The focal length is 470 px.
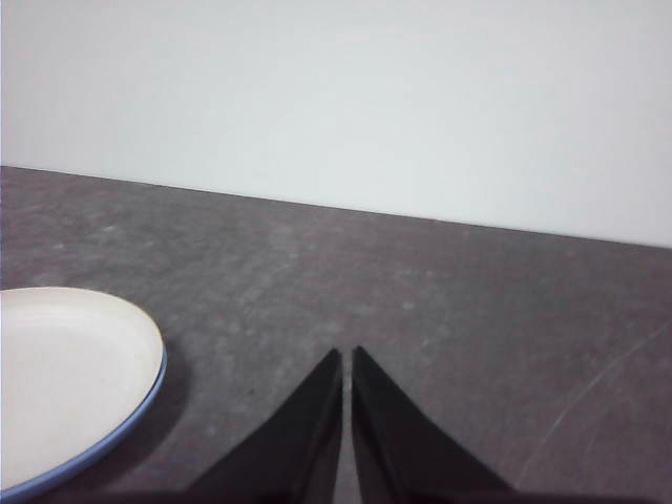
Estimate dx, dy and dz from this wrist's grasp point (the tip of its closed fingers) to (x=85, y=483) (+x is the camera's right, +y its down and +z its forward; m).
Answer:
(-0.152, 0.106, 0.153)

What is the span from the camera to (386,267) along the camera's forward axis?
0.573 meters

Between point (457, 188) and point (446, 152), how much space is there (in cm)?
5.7

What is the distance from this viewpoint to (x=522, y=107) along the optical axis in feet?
2.114

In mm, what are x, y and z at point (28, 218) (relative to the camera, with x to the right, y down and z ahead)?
(-434, -44, 655)

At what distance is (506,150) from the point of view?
0.673 metres

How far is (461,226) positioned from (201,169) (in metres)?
0.432

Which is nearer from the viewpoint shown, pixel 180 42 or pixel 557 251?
pixel 557 251

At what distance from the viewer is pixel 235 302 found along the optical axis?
47.7 centimetres

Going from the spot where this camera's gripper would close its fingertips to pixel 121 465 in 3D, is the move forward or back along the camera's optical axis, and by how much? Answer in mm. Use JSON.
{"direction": "forward", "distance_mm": 166}

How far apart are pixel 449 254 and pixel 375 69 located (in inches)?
10.96

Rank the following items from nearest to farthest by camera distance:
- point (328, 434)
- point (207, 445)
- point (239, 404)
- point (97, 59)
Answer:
point (328, 434)
point (207, 445)
point (239, 404)
point (97, 59)

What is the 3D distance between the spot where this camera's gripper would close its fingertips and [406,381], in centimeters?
26.9

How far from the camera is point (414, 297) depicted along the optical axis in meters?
0.506

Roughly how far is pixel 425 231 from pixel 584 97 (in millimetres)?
270

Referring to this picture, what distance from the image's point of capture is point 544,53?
612mm

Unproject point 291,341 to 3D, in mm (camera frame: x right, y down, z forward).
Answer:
(-47, 81, 419)

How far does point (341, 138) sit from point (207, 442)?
50.8 cm

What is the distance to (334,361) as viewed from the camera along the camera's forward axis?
0.113 m

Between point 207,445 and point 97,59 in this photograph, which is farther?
point 97,59

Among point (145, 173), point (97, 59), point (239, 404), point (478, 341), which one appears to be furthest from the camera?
point (145, 173)

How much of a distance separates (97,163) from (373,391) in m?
0.867

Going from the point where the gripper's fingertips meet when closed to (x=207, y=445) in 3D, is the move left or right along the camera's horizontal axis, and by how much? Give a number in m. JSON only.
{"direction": "left", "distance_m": 0.089}

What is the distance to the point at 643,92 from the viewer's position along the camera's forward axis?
0.608 meters

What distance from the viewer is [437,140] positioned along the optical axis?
686 mm

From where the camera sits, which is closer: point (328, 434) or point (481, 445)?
point (328, 434)

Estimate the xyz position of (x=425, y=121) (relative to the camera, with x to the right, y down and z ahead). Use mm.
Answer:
(116, -185, 678)
